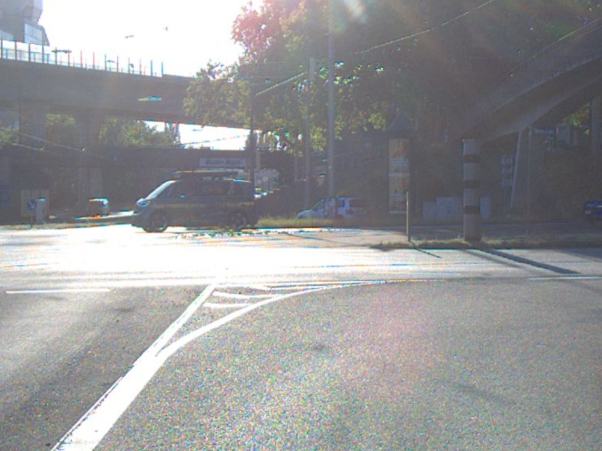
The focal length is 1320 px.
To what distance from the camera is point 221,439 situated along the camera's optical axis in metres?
8.18

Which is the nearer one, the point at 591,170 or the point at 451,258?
the point at 451,258

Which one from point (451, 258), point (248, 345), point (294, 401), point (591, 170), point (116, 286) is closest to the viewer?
point (294, 401)

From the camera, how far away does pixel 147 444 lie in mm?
7877

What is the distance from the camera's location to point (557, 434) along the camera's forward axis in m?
8.40

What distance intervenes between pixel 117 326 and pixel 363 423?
21.3 ft

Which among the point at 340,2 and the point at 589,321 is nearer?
the point at 589,321

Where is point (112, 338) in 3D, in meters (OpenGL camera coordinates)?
(-1.91, -1.09, -13.43)

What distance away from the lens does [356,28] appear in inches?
3112

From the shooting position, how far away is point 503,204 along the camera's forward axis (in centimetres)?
7360

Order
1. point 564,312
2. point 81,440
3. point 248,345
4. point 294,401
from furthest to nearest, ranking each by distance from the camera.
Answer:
1. point 564,312
2. point 248,345
3. point 294,401
4. point 81,440

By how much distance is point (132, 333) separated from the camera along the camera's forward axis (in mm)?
13948

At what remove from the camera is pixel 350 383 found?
10320 mm

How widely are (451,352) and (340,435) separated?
14.1 feet

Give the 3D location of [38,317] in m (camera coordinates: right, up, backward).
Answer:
(-3.14, -1.04, -15.92)

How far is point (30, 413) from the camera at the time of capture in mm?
9031

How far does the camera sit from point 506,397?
9.76 m

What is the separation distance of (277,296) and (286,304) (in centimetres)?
125

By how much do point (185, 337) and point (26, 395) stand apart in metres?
3.67

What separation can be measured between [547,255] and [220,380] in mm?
18892

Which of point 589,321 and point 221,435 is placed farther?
point 589,321

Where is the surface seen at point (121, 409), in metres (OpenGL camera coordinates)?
(-1.23, -1.21, -9.12)

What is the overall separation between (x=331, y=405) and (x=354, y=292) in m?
9.65
